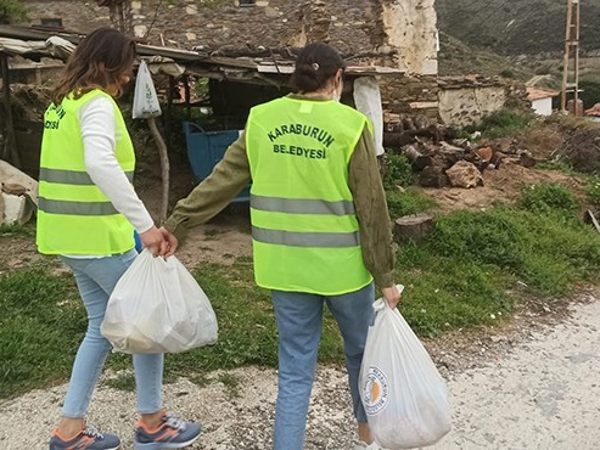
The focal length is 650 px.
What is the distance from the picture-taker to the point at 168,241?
2.61 meters

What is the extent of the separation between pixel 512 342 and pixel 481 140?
7956 millimetres

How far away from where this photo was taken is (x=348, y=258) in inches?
98.2

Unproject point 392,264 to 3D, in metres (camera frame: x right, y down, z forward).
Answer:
(0.36, 0.15, 2.54)

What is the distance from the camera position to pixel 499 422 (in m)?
3.63

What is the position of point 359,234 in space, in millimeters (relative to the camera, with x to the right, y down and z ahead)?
(228, 35, 2500)

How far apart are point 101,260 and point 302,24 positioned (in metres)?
12.5

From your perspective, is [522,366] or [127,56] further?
[522,366]

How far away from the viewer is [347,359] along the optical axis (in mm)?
2810

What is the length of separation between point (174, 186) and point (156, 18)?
263 inches

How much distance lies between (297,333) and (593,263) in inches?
201

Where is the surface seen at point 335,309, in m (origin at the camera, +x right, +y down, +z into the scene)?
(0.14, 0.34, 2.62)

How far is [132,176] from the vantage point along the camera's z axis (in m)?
2.70

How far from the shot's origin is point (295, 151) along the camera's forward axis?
7.98ft

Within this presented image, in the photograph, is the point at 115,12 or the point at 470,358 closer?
the point at 470,358

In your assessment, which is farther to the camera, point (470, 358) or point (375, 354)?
point (470, 358)

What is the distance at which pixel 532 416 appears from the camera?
372 cm

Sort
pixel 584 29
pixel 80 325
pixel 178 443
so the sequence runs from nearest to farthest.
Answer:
pixel 178 443
pixel 80 325
pixel 584 29

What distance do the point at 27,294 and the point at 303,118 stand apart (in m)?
3.40

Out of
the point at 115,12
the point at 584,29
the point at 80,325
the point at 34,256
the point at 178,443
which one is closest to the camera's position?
the point at 178,443

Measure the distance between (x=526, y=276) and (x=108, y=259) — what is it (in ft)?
15.2

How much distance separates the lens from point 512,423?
3622 mm

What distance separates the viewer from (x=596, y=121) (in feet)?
46.1
